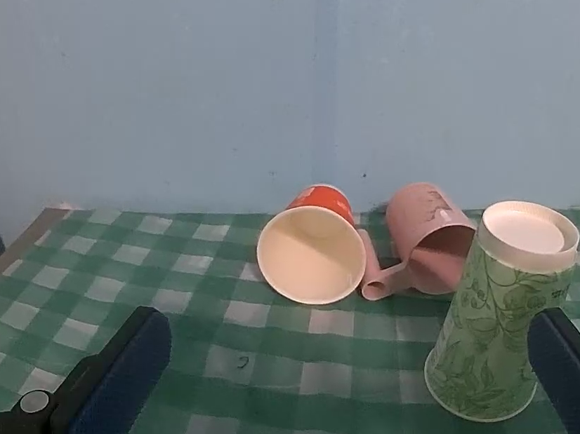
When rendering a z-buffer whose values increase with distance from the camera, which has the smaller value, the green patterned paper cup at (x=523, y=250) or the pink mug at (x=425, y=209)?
The green patterned paper cup.

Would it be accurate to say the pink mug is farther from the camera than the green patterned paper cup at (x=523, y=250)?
Yes.

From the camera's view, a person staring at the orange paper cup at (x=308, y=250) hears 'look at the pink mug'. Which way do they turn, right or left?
Right.

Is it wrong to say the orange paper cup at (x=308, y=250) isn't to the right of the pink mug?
No.

